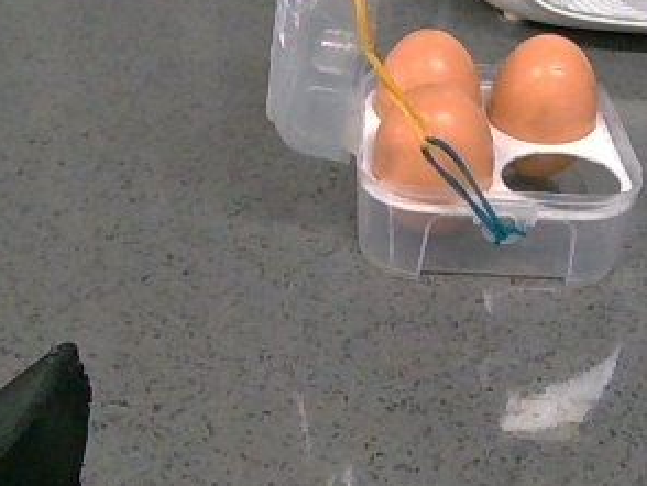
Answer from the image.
> distance camera the point at (395, 256)
I need it in centimetres. Return JSON.
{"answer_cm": 30.9}
> What's the spatial distance between the point at (575, 203) and the point at (157, 293)? I need it in centimetres. Return JSON.
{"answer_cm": 14.4}
> Depth estimate for the point at (575, 203), please. I need it in centimetres. Return JSON.
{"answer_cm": 29.1}
> How far apart are the point at (439, 192) and the point at (317, 311) in real space, point to point? I need it in centimetres. Return JSON.
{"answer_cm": 5.6}
> Can you tell how far the point at (238, 25) is from the camera? I need it in centimetres. Return JSON.
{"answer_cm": 50.0}
> Guess how far the point at (439, 192) is from the lens. I need it in centimetres. Return JSON.
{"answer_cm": 29.1}
> I'd like the distance from the camera to the point at (489, 471). I need it in centimetres. Return JSON.
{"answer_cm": 24.2}
> distance from camera to the point at (317, 311)? I need it in centimetres. Return JSON.
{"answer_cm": 29.6}
